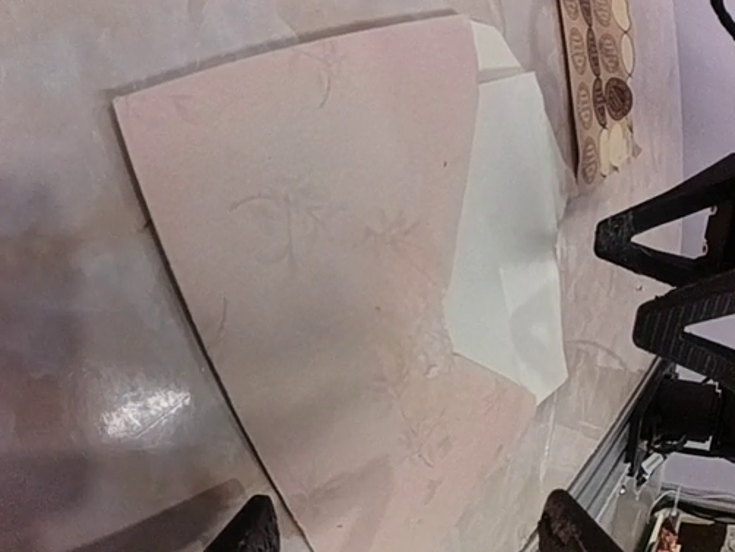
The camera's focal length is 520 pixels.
- How far do you reckon the envelope at (x=511, y=246) is from the spot at pixel (x=338, y=318)? A rough figure will do.
- That's roughly 9 cm.
- Which one's nearer, the tan letter at (x=328, y=276) or the envelope at (x=511, y=246)?
- It looks like the tan letter is nearer.
- Find the depth of the spot at pixel (x=68, y=368). A rough figure will do.
- I'd estimate 8 cm.
- Tell me the distance between the tan letter at (x=328, y=276) and the spot at pixel (x=68, y=368). A rough figure will do.
- My estimate is 6 cm.
- Which is closer: the spot at pixel (x=338, y=318), the spot at pixel (x=467, y=84)?
- The nearer one is the spot at pixel (x=338, y=318).
- Depth estimate for the spot at pixel (x=517, y=27), please. A rough figure will do.
- Depth: 18 cm.
- Is it the case that the spot at pixel (x=555, y=46) lies farther from the camera than the spot at pixel (x=327, y=464)? Return a boolean.
- True
